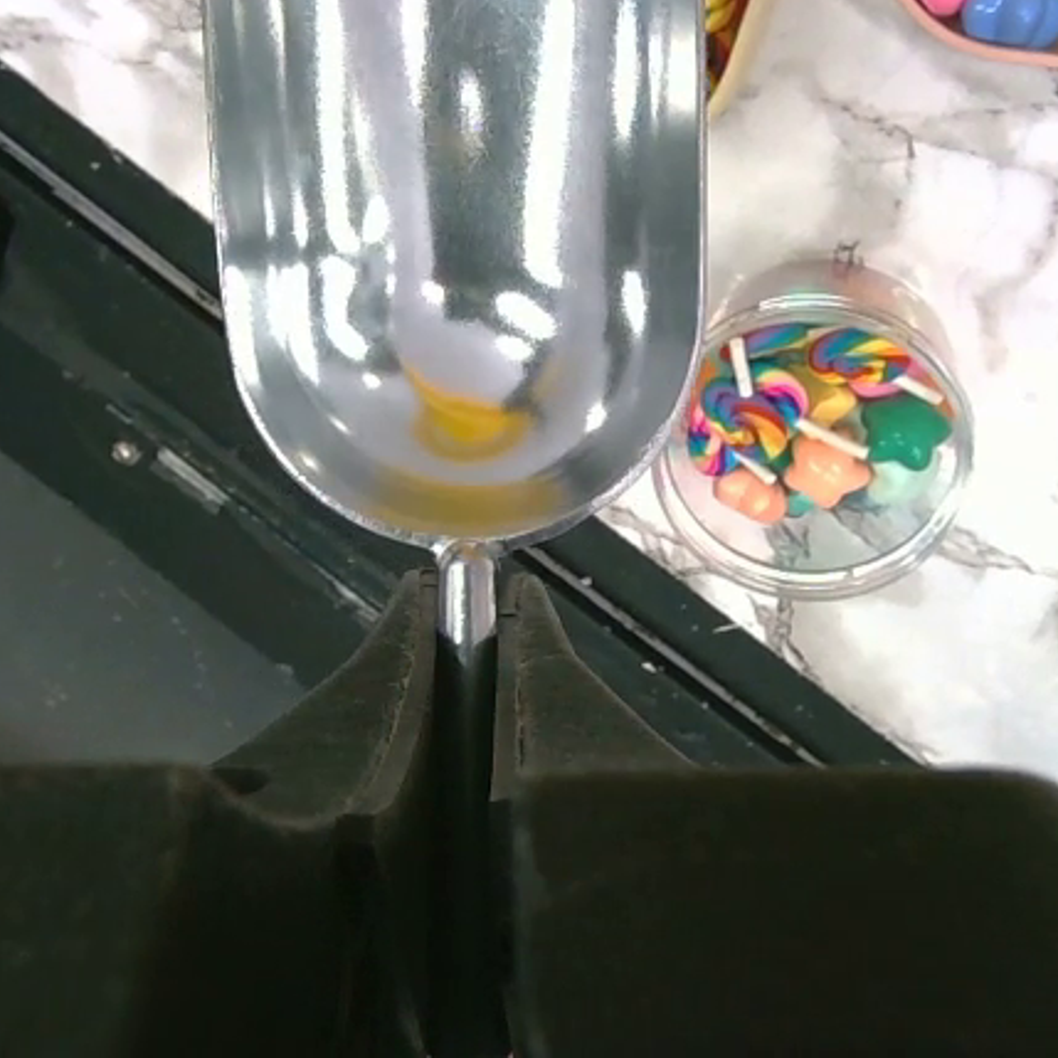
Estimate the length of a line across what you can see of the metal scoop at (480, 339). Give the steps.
Physical size ≈ 6.3 cm
Edge pixels: (230, 339), (696, 339)
Apparent size = 696 − 230 = 466 px
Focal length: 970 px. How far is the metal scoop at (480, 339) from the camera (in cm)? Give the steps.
Distance = focal length × physical size ÷ apparent size = 970 × 6.3 ÷ 466 = 13.1 cm
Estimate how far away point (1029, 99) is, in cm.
25.6
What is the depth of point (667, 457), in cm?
33.6
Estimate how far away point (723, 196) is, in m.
0.29
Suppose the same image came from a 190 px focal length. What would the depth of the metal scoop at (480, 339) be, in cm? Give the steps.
Distance = focal length × physical size ÷ apparent size = 190 × 6.3 ÷ 466 = 2.6 cm
